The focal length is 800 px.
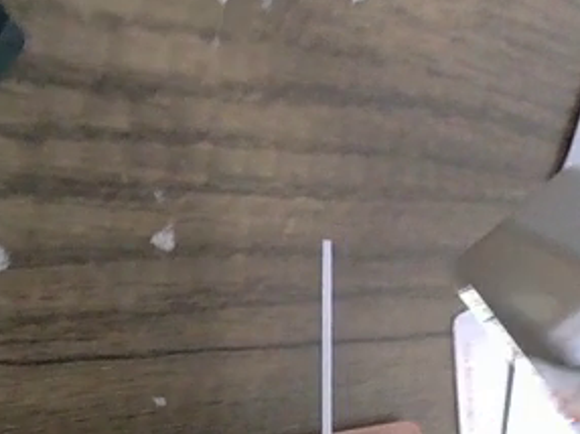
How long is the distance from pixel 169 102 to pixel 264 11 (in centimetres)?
3.0

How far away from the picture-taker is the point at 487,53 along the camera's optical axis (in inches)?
8.65

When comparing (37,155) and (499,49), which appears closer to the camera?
(37,155)

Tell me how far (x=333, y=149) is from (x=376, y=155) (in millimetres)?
15

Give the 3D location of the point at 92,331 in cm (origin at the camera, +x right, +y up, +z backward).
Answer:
(-3.4, -2.0, -13.8)

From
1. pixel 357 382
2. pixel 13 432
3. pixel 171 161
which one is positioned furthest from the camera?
pixel 357 382

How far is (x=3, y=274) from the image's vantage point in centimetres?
12.7

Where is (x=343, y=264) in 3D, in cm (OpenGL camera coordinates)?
(1.2, -1.1, -18.3)

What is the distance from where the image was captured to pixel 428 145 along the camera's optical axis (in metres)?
0.203

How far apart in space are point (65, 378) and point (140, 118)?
0.047 metres

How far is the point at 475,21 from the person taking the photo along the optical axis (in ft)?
0.705

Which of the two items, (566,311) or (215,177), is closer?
(566,311)

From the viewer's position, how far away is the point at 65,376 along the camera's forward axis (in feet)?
0.442

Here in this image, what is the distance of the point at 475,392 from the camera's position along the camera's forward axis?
224 mm

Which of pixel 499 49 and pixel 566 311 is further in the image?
pixel 499 49

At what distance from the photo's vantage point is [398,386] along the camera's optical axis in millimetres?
199

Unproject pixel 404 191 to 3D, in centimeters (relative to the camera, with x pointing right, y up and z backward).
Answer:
(2.8, 0.6, -19.7)

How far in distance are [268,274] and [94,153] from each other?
4.7 centimetres

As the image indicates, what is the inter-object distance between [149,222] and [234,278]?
0.023 metres

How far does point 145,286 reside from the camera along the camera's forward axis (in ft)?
0.477

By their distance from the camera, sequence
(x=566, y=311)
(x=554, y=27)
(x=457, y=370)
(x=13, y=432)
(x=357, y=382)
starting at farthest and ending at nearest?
(x=554, y=27)
(x=457, y=370)
(x=357, y=382)
(x=13, y=432)
(x=566, y=311)

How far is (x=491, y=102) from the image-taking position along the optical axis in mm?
223

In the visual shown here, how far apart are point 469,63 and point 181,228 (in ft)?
0.334
